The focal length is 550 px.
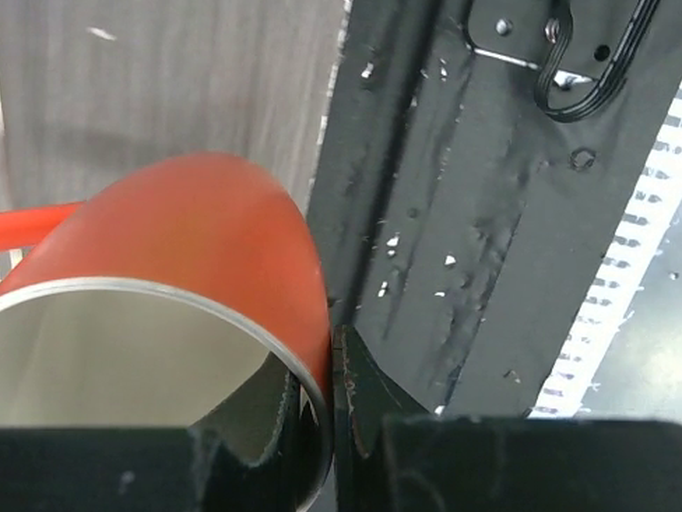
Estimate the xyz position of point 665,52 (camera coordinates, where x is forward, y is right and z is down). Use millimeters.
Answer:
(219, 130, -81)

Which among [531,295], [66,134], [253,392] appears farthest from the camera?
[531,295]

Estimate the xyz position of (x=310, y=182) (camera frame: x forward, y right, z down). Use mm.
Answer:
(244, -13, -33)

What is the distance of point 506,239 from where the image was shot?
0.828ft

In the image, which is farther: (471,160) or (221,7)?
(471,160)

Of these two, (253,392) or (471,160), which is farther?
(471,160)

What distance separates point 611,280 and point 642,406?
8.3cm

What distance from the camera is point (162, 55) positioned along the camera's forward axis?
0.222 meters

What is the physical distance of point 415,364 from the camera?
0.281 m

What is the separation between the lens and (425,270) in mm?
260

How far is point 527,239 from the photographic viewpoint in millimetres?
251

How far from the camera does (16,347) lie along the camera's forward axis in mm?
128

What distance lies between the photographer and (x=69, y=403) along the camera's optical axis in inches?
5.63

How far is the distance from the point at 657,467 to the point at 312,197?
0.223 metres

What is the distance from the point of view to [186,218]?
0.116 m

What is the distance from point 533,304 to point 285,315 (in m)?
0.185

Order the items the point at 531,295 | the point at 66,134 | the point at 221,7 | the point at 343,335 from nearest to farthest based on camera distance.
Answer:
the point at 343,335
the point at 221,7
the point at 66,134
the point at 531,295

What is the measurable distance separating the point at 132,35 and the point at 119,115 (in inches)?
1.31

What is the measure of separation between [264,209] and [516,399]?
204 millimetres

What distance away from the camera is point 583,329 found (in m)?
0.269

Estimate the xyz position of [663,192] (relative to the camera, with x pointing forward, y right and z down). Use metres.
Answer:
(0.242, 0.142, -0.028)

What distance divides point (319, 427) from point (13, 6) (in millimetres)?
212

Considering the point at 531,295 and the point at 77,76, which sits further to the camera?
the point at 531,295
